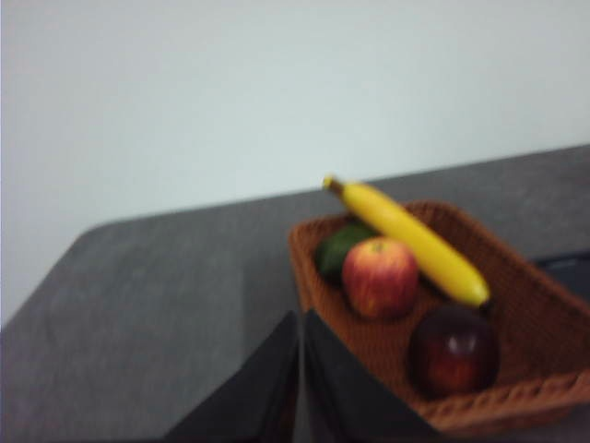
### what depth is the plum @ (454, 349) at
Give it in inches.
10.7 inches

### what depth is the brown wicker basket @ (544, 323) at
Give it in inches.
12.5 inches

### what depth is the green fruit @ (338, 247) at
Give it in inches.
16.5 inches

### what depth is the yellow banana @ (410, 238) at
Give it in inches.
16.3 inches

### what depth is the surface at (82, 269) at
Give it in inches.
22.6 inches

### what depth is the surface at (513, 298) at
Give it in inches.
13.8 inches

